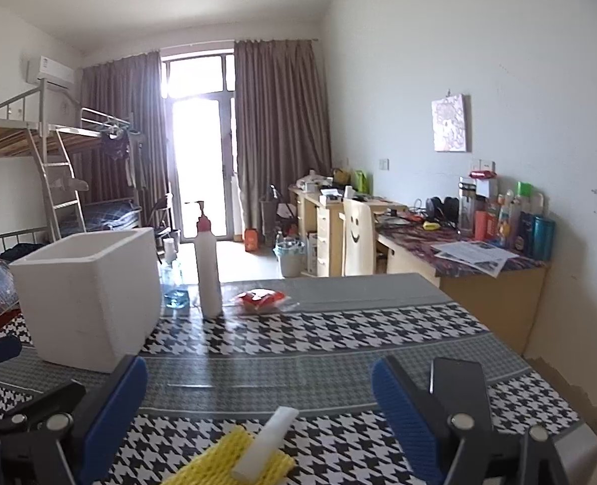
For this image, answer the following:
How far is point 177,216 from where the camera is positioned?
3898mm

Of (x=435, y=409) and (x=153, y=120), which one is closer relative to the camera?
(x=435, y=409)

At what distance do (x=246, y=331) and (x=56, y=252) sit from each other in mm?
340

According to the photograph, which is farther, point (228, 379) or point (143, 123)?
point (143, 123)

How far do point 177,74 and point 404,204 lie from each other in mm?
3453

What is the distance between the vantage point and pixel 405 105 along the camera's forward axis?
1.880 m

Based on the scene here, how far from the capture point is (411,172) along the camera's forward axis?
1.922 metres

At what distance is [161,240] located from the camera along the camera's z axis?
3169mm

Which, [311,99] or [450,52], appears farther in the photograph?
[311,99]

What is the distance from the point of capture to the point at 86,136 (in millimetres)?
2214

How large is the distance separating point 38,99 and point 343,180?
12.018ft

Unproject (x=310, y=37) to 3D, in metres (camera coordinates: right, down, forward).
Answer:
(0.256, -2.829, 3.556)

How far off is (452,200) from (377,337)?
1.134m

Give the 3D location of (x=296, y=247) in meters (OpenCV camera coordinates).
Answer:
(-0.016, 0.043, 2.787)

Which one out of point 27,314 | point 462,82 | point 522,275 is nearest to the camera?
point 27,314

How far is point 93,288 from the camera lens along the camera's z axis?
291 millimetres

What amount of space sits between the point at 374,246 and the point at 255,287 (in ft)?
2.189

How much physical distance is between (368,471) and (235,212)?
4006 millimetres

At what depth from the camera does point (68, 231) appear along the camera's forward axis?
251.5 centimetres

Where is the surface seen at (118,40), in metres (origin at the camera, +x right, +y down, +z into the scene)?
(-2.365, -2.974, 3.085)

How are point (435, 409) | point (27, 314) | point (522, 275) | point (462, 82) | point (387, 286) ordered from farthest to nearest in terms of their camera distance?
point (462, 82) → point (522, 275) → point (387, 286) → point (27, 314) → point (435, 409)

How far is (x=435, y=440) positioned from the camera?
63 millimetres

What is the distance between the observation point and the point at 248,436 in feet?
0.786
